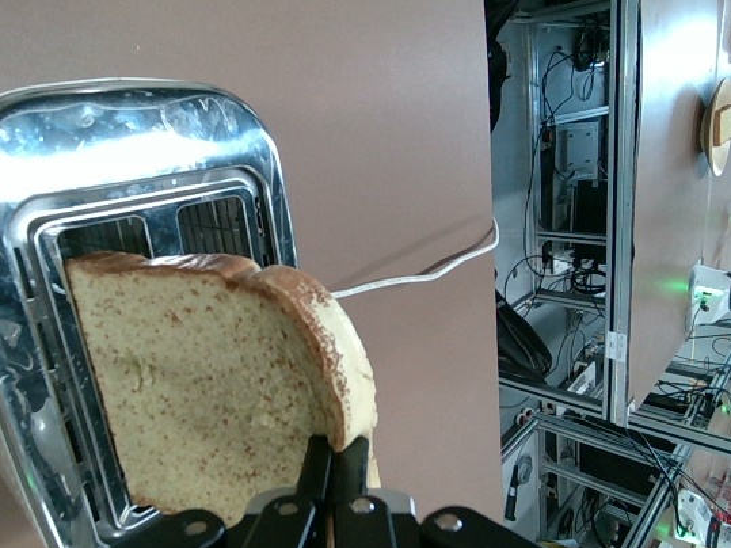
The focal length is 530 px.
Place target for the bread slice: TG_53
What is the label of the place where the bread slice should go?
TG_53
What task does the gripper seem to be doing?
It seems to be putting a slice of bread into a toaster or taking it out.
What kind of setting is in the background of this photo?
A workshop or lab with metal frames and cables
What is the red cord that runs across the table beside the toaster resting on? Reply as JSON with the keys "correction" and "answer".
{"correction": "The cord is white, not red.", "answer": "a plain pinkish-brown tabletop"}
Check whether the distance from the camera to the point at (350, 14) is below 30 inches.
Yes.
Find the distance between the point at (171, 497) and the bread at (208, 380). (Unit: inches)
~2.8 inches.
